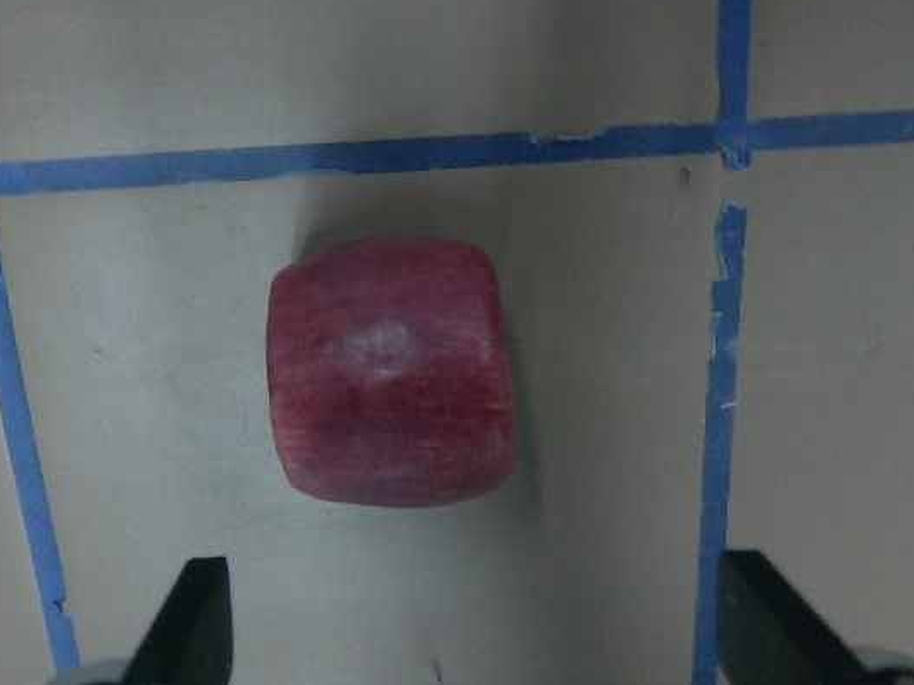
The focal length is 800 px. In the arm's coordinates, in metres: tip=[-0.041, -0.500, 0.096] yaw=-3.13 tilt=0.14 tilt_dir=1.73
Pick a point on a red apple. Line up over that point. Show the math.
Red apple: at (388, 354)
Spot straight below the gripper: (452, 467)
Error right in the image ≈ -0.016 m
Error up in the image ≈ 0.029 m
Image right, in the arm's axes = (cos(yaw), sin(yaw)) = (cos(-3.13), sin(-3.13)) = (-1.000, -0.012)
Image up, in the arm's axes = (-sin(yaw), cos(yaw)) = (0.012, -1.000)
Move = error right × image right + error up × image up = -0.016 × (-1.000, -0.012) + 0.029 × (0.012, -1.000) = (0.016, -0.029) m
Goal = tip + move = (-0.041, -0.500) + (0.016, -0.029) = (-0.025, -0.529) m
Length of the move = √(0.016² + (-0.029)²) = 0.033 m
Lined up to begin with (within 0.02 m)? 0.033 ≥ 0.02, so no
